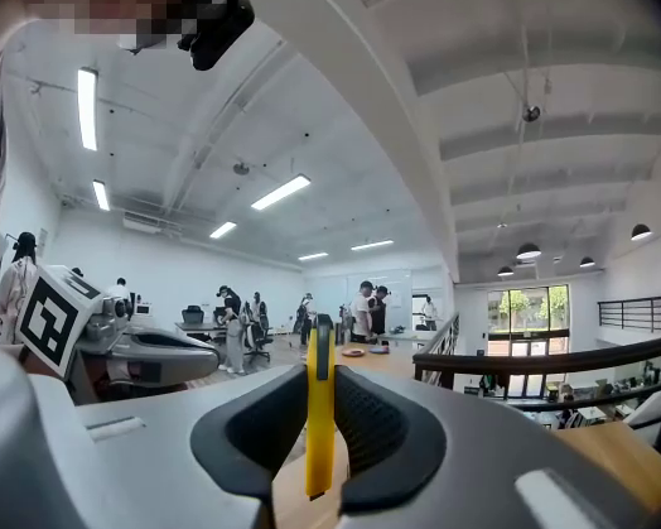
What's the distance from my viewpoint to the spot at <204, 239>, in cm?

474.8 cm

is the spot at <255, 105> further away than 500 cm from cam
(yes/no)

no

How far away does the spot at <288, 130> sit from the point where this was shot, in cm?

236.4 cm

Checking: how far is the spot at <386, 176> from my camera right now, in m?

3.428 m

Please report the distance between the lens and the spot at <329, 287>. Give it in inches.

255.1 in

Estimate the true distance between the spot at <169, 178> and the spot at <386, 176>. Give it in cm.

419.5 cm

